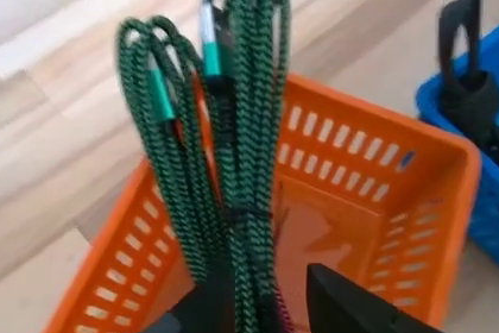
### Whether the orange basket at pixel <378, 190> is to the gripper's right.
yes

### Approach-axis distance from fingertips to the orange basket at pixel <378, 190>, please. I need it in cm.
7.8

